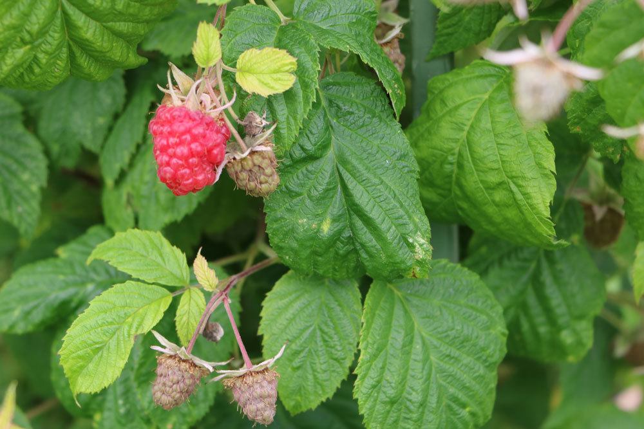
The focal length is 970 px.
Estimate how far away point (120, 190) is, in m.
0.321
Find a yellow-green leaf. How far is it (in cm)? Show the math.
Location: (266, 71)
Edges: (237, 71), (297, 67)
Span in pixels = sqrt((297 - 237)^2 + (71 - 67)^2) = 60 px
Real span ≈ 1.5 cm
Distance = focal length * real span / span in pixels = 970 * 1.5 / 60 = 24.2 cm
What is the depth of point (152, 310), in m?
0.256
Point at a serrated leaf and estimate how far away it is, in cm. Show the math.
Location: (350, 190)
Edges: (342, 73), (356, 275)
Span in pixels = sqrt((356 - 342)^2 + (275 - 73)^2) = 202 px
Real span ≈ 5.4 cm
Distance = focal length * real span / span in pixels = 970 * 5.4 / 202 = 25.9 cm
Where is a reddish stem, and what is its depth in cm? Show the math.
Location: (223, 293)
Edges: (185, 349), (275, 257)
Span in pixels = sqrt((275 - 185)^2 + (349 - 257)^2) = 129 px
Real span ≈ 3.5 cm
Distance = focal length * real span / span in pixels = 970 * 3.5 / 129 = 26.3 cm
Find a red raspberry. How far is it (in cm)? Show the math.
Location: (187, 147)
Edges: (180, 106), (195, 191)
Span in pixels = sqrt((195 - 180)^2 + (191 - 106)^2) = 86 px
Real span ≈ 2.1 cm
Distance = focal length * real span / span in pixels = 970 * 2.1 / 86 = 23.7 cm
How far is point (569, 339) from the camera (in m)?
0.323
